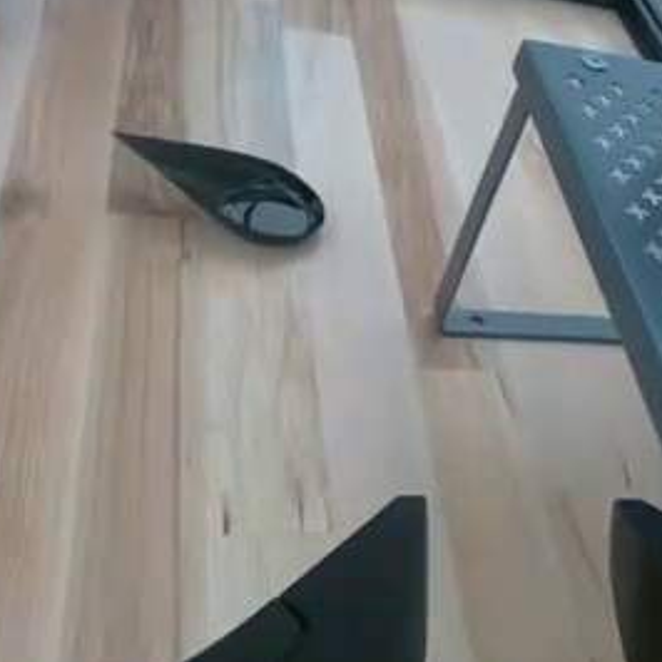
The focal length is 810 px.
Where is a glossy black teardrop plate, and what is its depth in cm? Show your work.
Pixel: (225, 187)
Opposite edges: (124, 133), (317, 229)
Size in the image = sqrt((317 - 124)**2 + (229 - 133)**2) = 216 px
True size ~ 9.6 cm
Distance from the camera = focal length * true size / size in the image = 810 * 9.6 / 216 = 36.0 cm
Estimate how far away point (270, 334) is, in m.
0.34
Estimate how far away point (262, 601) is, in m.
0.27
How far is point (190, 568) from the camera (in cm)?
27.2
